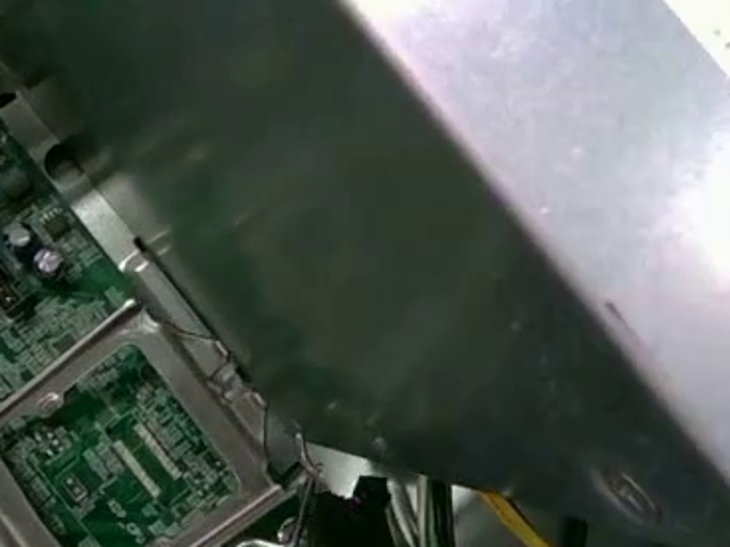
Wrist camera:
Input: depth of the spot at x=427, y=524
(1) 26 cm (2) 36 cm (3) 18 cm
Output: (3)
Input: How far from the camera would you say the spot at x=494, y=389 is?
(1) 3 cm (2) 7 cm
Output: (2)
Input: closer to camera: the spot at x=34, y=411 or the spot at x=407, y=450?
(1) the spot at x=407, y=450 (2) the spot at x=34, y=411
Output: (1)
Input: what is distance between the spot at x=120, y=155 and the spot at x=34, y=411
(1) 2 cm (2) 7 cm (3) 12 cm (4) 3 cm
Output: (2)
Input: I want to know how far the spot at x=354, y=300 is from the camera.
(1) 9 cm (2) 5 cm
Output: (1)
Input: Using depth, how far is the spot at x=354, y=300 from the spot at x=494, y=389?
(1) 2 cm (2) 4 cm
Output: (1)
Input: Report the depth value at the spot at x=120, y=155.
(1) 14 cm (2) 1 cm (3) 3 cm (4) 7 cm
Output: (1)
